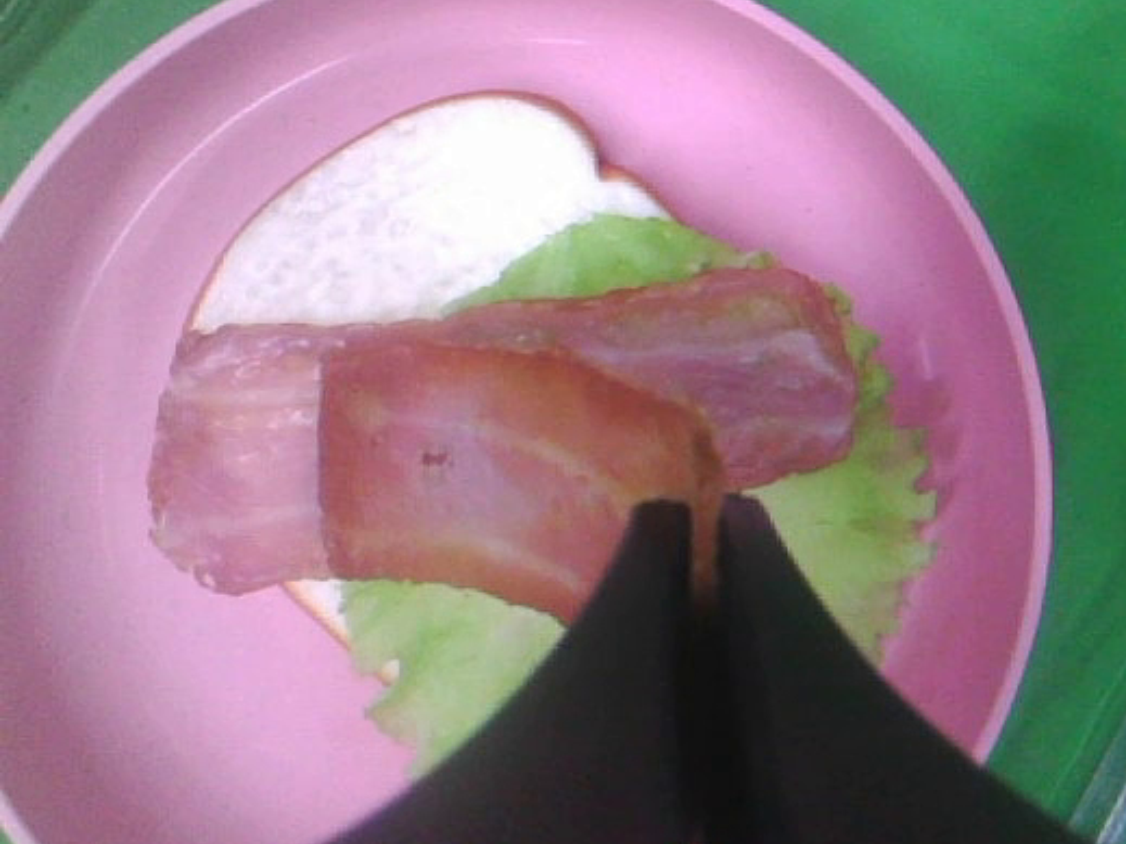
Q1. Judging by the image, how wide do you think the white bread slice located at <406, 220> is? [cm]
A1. Something like 3.6 cm.

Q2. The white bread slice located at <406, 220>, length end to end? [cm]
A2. 8.1 cm, roughly.

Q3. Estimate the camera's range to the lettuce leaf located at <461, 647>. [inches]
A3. 7.9 in, roughly.

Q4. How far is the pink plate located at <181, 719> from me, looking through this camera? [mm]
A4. I'd say 210 mm.

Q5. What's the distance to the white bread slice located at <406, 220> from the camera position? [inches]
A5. Roughly 8.1 in.

